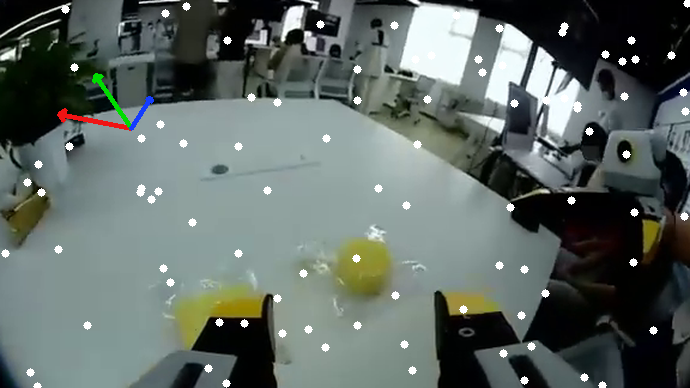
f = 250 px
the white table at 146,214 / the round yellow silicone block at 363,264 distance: 36.5 cm.
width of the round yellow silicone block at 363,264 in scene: 7.3 cm.
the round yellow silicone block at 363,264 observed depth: 31.8 cm.
